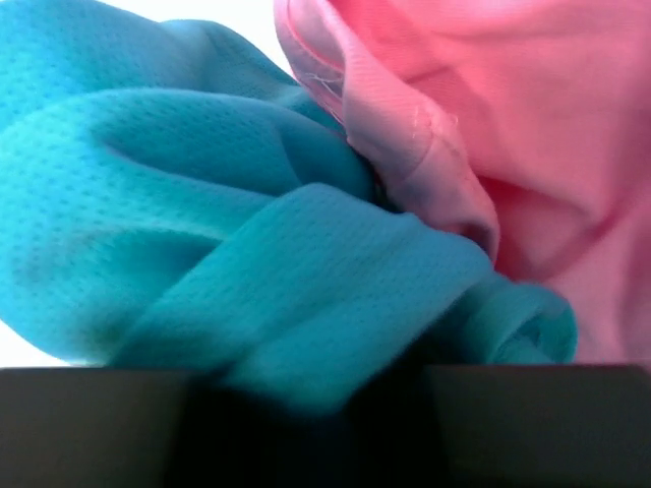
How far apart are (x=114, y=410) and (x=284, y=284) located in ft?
0.103

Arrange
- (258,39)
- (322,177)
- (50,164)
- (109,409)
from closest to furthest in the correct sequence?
(109,409) < (50,164) < (322,177) < (258,39)

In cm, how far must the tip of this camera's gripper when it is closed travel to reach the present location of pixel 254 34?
18.5

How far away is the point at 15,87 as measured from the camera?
0.211ft

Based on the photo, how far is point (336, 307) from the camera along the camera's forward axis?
0.204 ft

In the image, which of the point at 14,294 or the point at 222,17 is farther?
the point at 222,17

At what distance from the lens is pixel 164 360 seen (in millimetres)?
61

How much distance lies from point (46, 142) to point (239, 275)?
1.42 inches

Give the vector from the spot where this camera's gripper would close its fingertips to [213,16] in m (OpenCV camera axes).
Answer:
(-0.075, -0.171, 0.109)

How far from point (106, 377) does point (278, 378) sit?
2.8 centimetres

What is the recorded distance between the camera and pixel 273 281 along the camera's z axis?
61mm

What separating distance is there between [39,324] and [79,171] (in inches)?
1.01

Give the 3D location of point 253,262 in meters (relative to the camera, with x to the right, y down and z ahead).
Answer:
(-0.012, 0.002, 0.061)

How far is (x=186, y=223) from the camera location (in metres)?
0.064

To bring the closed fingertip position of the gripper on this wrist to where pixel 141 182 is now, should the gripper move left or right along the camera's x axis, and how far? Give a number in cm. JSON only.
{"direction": "left", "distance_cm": 2.8}

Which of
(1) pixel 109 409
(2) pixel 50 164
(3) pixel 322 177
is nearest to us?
(1) pixel 109 409

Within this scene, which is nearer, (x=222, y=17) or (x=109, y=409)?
(x=109, y=409)

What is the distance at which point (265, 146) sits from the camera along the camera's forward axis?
76mm

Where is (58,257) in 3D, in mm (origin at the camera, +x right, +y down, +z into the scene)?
(-42, 1, 61)

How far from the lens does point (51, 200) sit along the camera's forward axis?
5.9 centimetres

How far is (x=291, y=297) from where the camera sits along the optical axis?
0.061 m

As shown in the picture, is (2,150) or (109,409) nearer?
(109,409)

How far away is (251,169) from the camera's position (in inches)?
2.92

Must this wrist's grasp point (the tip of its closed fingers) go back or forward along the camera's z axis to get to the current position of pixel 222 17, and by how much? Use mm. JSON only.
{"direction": "forward", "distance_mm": 106}

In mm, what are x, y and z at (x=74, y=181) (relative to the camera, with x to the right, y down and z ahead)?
(-39, -10, 60)
